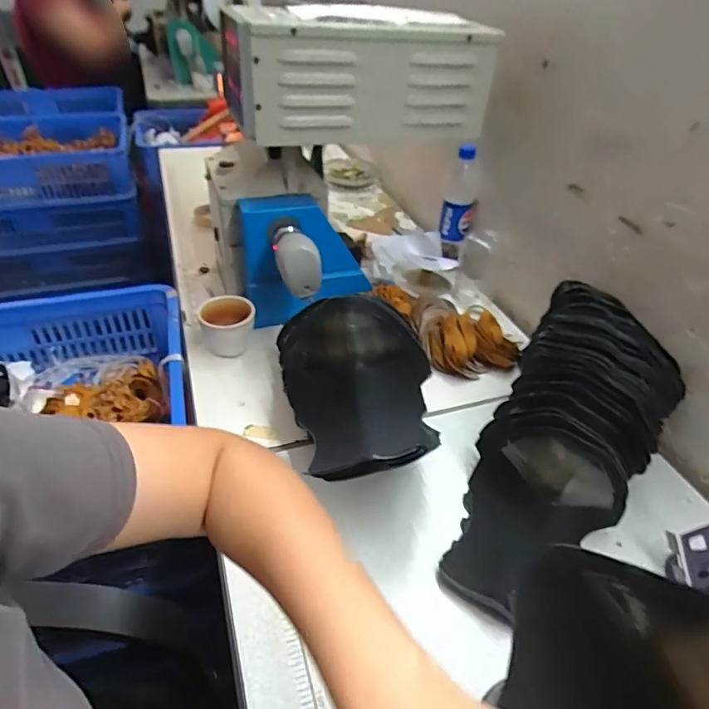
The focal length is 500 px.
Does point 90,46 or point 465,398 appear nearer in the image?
point 465,398

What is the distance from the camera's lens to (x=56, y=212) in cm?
139.8

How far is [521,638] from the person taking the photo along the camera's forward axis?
1.002 feet

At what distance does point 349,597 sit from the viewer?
0.257 m

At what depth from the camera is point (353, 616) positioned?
24.6 cm

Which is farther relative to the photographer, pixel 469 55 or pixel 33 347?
pixel 33 347

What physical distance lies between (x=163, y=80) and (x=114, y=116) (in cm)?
31.9

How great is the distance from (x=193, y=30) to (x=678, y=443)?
6.477 feet

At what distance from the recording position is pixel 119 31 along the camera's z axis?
6.396 ft

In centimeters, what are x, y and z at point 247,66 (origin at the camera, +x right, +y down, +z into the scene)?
(-13.3, -36.0, 62.0)

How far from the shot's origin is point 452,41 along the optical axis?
0.611 m

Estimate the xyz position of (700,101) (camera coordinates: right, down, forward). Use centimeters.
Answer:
(33.8, -24.7, 48.4)

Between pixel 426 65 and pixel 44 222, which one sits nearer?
pixel 426 65

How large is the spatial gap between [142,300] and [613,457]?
0.770 metres

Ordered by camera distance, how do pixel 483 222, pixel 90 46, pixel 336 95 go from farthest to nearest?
pixel 90 46 > pixel 483 222 > pixel 336 95

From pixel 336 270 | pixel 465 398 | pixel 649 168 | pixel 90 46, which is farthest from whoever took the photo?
pixel 90 46

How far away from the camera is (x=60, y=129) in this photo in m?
1.623

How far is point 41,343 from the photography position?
2.807ft

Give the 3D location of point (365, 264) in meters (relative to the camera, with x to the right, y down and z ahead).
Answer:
(0.022, -0.175, 0.964)

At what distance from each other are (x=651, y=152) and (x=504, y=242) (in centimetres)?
32.6

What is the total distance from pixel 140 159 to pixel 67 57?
111.4 cm

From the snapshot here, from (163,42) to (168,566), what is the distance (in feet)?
5.748

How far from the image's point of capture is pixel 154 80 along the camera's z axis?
1.848m
